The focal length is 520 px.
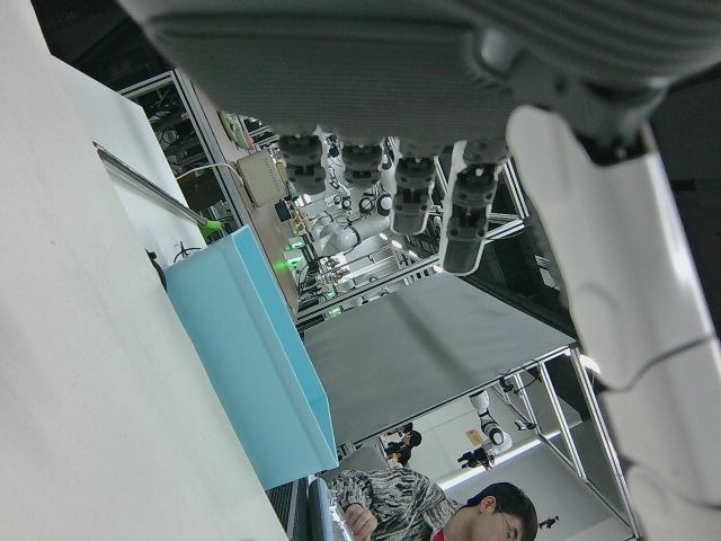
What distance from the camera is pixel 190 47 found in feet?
0.246

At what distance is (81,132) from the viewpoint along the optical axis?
0.526m

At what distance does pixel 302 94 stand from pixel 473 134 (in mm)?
29

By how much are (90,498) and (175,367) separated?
0.687 feet

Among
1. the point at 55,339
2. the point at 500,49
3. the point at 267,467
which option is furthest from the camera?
the point at 267,467

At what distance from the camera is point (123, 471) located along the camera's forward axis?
1.142ft

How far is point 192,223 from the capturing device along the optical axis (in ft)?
3.839

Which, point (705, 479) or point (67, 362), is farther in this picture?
point (67, 362)

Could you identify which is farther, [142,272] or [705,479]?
[142,272]

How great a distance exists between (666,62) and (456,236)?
0.140 m

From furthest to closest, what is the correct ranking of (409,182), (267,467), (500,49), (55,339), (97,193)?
(267,467) → (97,193) → (55,339) → (409,182) → (500,49)

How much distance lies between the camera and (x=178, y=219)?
107.0cm

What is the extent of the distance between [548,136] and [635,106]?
0.012 metres

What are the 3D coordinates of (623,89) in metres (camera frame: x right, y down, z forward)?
(0.033, -0.023, 0.066)

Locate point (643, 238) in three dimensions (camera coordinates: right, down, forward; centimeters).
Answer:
(4.0, -0.4, 7.4)

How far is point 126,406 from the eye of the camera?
1.277ft

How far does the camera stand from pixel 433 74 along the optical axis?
76mm

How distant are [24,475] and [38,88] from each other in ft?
1.183

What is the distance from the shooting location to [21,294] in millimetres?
321

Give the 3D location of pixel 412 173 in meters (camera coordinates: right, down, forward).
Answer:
(0.020, -0.037, 0.203)

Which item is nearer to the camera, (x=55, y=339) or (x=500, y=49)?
(x=500, y=49)

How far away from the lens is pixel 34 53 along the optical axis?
0.491 m

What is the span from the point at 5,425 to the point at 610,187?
30.2 centimetres
